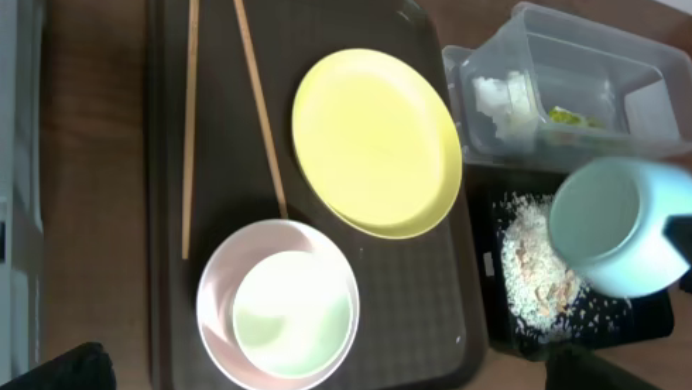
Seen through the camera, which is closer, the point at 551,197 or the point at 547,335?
the point at 547,335

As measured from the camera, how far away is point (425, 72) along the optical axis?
0.51 meters

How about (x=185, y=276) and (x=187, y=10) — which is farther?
(x=187, y=10)

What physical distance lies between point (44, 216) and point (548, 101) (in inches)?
22.49

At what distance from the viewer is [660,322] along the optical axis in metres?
0.57

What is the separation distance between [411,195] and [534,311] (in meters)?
0.19

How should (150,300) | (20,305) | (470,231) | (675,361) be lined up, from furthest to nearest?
(675,361) > (470,231) > (150,300) > (20,305)

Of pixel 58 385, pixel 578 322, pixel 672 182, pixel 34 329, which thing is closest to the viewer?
pixel 58 385

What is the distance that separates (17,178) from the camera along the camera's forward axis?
225 millimetres

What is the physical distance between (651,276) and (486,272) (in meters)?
0.15

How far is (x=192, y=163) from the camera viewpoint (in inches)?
14.13

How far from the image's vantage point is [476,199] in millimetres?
497

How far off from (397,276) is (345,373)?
100 millimetres

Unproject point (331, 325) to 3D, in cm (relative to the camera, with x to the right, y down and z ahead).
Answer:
(-1.2, 9.9, 34.4)

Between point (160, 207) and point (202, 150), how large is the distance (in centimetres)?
5.8

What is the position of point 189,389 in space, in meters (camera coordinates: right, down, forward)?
(-0.111, 0.138, 0.316)

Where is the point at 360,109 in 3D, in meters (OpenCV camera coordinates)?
(0.014, -0.082, 0.449)

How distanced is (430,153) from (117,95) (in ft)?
0.96

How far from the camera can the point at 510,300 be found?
1.583ft

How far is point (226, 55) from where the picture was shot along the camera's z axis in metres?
0.40

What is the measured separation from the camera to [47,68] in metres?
0.33

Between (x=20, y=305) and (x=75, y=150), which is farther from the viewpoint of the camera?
(x=75, y=150)

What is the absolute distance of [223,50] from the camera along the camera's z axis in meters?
0.40
